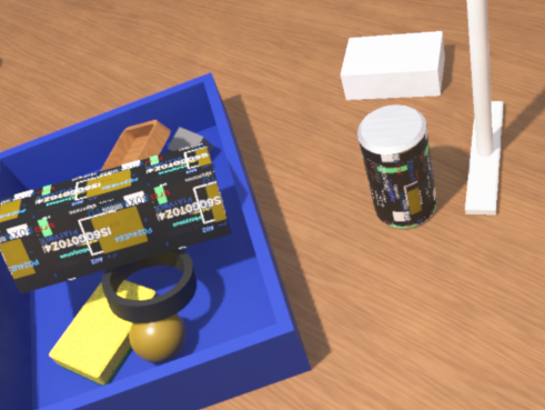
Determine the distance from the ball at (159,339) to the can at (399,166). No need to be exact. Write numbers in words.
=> twenty-eight centimetres
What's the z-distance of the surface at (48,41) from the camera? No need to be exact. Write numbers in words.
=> one hundred twenty-two centimetres
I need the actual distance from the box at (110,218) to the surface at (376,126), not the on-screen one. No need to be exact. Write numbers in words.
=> twenty-seven centimetres
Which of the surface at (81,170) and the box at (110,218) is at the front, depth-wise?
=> the box at (110,218)
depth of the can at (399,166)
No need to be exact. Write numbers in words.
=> seventy-one centimetres
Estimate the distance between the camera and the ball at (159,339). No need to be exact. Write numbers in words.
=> seventy-one centimetres
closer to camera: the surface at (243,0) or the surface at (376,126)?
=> the surface at (376,126)
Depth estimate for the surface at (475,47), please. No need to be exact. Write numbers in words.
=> sixty-nine centimetres
